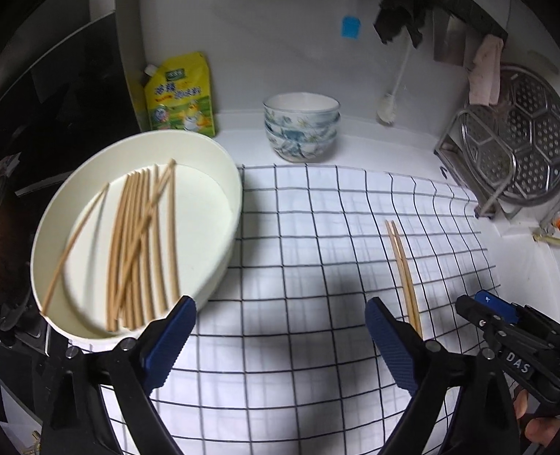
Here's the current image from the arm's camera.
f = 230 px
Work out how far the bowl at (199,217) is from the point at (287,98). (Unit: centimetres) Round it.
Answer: ~25 centimeters
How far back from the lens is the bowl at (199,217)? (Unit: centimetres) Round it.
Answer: ~26 centimeters
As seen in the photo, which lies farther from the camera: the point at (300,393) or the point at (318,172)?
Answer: the point at (318,172)
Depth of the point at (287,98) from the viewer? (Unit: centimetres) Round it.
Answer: ~34 centimeters
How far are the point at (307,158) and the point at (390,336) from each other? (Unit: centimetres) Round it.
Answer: ~30 centimeters
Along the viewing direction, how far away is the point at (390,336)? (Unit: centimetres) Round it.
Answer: ~8 centimeters
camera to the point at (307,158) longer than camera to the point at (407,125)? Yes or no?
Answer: no
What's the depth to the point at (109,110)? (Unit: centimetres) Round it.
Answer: ~26 centimeters
